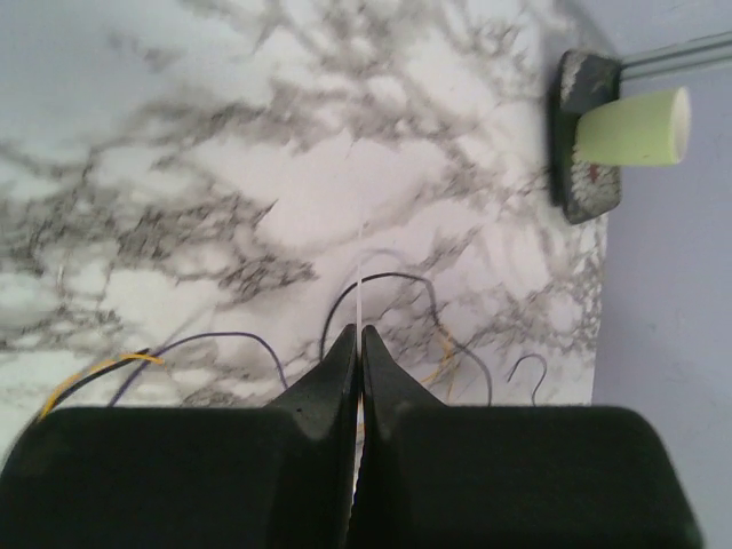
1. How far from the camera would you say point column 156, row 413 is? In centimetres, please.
3.4 centimetres.
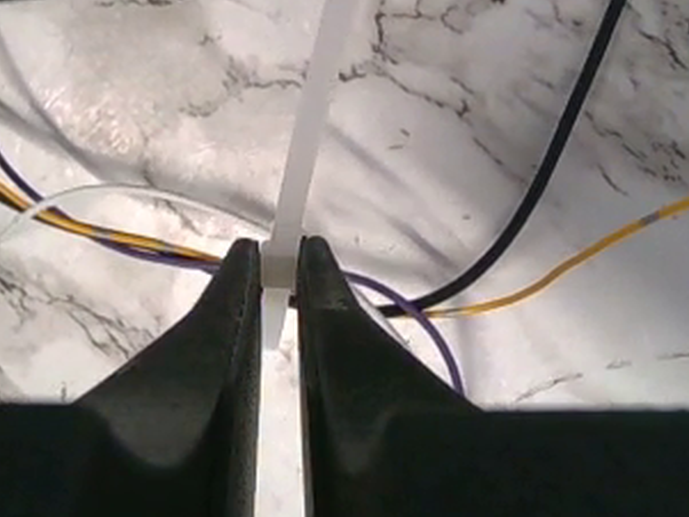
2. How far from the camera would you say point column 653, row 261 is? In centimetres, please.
18.0 centimetres.
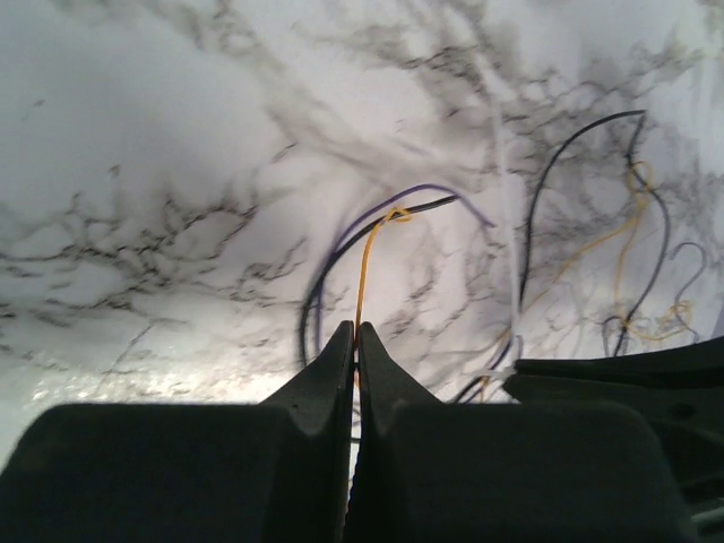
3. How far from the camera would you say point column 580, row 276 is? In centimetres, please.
32.0 centimetres.
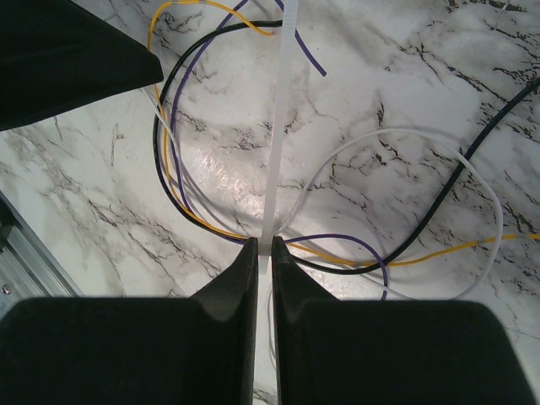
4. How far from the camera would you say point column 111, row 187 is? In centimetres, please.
22.6 centimetres.
